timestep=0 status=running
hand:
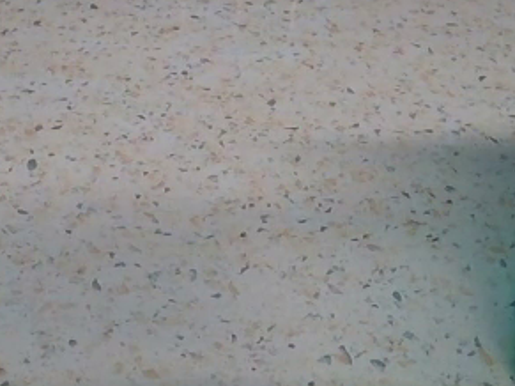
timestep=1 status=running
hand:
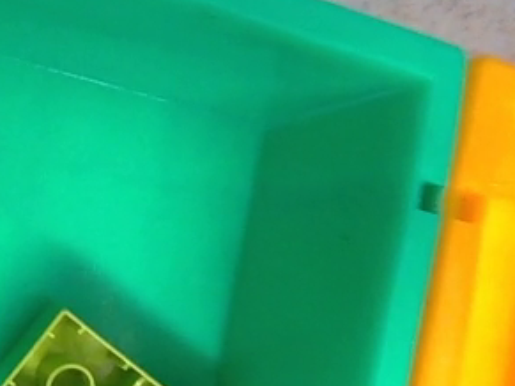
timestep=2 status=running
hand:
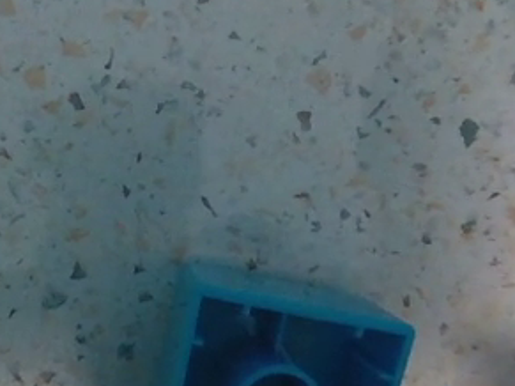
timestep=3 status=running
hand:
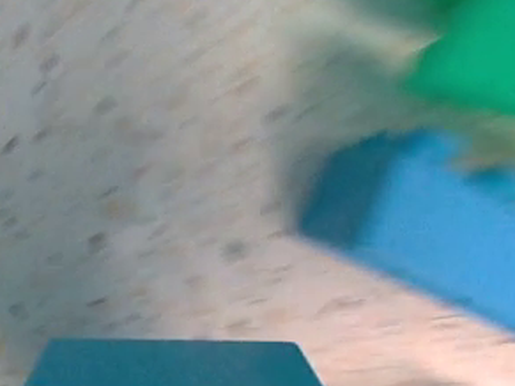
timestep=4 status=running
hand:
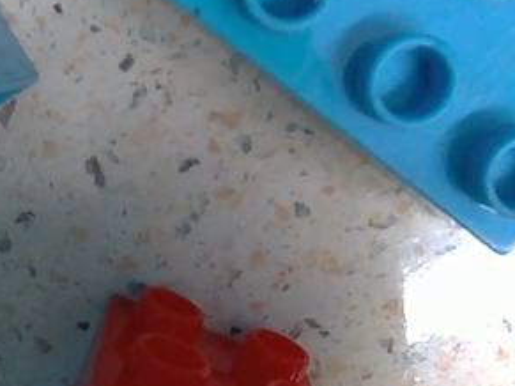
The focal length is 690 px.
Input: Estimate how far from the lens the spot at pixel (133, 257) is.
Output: Approx. 0.097 metres
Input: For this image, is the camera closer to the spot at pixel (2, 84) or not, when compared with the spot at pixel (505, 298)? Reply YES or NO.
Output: YES
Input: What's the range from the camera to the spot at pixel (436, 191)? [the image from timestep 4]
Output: Approx. 0.081 metres
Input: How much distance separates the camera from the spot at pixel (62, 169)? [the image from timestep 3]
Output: Approx. 0.132 metres
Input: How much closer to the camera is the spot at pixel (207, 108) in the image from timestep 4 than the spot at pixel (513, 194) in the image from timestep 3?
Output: 0.031 metres
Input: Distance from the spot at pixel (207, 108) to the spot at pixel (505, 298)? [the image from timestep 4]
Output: Approx. 0.052 metres
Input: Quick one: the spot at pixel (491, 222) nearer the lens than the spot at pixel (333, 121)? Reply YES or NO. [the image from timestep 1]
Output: NO
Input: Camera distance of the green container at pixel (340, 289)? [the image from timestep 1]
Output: Approx. 0.171 metres
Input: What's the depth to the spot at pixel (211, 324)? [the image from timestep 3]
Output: Approx. 0.141 metres
